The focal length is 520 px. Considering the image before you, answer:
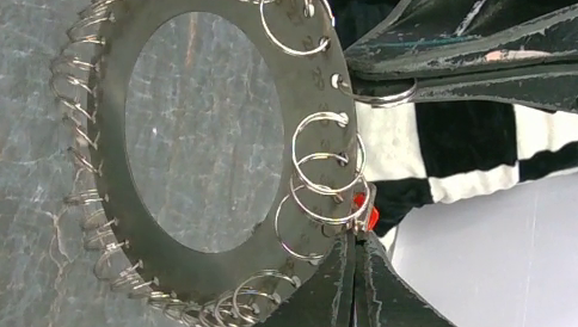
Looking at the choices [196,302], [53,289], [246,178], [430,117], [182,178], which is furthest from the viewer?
[430,117]

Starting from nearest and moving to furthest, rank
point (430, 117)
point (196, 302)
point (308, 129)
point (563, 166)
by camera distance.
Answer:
point (308, 129), point (196, 302), point (430, 117), point (563, 166)

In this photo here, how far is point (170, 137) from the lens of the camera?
20.77 inches

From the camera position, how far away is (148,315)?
0.501 meters

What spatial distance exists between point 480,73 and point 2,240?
37.8 centimetres

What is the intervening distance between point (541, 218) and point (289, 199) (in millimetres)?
793

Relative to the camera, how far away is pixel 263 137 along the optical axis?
2.089 feet

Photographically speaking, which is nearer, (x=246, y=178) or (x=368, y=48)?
(x=368, y=48)

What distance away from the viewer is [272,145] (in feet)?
2.143

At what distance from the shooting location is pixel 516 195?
0.864 m

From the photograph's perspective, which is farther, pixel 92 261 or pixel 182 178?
pixel 182 178

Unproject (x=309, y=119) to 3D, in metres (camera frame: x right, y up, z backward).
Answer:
(0.007, 0.013, -0.152)

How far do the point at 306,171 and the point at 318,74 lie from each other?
28 mm

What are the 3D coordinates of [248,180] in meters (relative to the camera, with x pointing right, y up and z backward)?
(-0.045, -0.021, -0.617)

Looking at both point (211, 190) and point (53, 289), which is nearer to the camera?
point (53, 289)

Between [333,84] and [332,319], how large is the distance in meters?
0.080

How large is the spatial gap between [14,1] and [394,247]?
0.695m

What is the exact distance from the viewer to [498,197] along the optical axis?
88.0 centimetres

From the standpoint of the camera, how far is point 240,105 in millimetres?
608

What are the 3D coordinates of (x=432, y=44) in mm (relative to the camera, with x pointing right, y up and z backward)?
(43, 35, -150)

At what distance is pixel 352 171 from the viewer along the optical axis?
0.148m

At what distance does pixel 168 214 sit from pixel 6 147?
158 mm

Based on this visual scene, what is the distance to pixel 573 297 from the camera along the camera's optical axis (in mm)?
742
